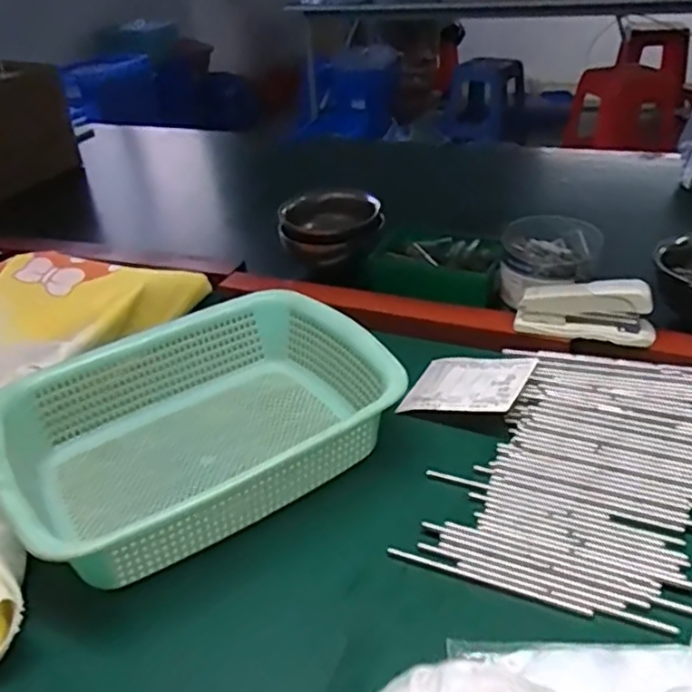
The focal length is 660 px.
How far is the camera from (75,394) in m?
0.568

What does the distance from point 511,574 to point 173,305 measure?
45.6 centimetres

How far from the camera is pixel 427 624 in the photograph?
41.8 centimetres

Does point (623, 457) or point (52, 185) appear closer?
point (623, 457)

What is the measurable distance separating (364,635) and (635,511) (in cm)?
21.5

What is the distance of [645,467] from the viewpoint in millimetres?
503

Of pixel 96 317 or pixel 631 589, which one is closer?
pixel 631 589

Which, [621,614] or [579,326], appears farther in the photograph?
[579,326]

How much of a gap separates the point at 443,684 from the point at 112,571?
0.227 metres

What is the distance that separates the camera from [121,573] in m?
0.437

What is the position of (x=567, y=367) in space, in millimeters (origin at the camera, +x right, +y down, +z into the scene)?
(199, 19, 594)

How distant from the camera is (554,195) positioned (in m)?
1.143

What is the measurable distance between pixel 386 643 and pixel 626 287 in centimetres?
38.5

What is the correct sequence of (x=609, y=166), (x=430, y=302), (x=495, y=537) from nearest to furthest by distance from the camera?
(x=495, y=537) < (x=430, y=302) < (x=609, y=166)

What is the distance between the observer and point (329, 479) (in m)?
0.520

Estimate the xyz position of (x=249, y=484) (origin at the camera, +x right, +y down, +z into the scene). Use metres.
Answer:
(-0.067, 0.096, 0.458)

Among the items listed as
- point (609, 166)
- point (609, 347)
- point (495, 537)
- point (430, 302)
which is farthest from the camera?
point (609, 166)

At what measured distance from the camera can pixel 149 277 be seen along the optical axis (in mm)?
708

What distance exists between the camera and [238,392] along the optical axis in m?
0.631

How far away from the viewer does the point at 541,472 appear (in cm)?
51.0

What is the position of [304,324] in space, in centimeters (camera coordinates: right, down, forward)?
(-4.0, -2.1, 62.9)

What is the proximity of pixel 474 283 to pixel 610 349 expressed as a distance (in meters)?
0.159

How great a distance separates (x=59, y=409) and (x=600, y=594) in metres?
0.444
